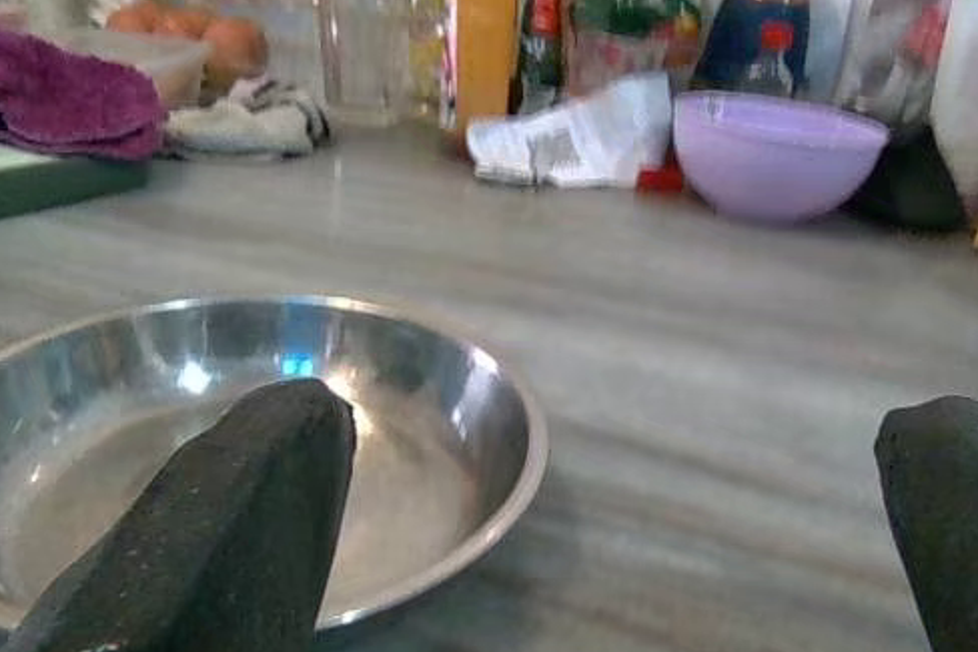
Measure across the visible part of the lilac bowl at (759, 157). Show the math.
Actual size ≈ 12.0 cm
Endpoints: (675, 149), (871, 168)
Apparent size = √((871 − 675)² + (168 − 149)²) = 197 px
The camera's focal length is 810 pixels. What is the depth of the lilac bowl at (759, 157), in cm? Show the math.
Distance from the camera = focal length × actual size ÷ apparent size = 810 × 12.0 ÷ 197 = 49.3 cm
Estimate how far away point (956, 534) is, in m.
0.082
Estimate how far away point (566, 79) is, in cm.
59.8
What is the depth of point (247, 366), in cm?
26.0
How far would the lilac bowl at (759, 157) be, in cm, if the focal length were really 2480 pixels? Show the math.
Distance from the camera = focal length × actual size ÷ apparent size = 2480 × 12.0 ÷ 197 = 151.1 cm
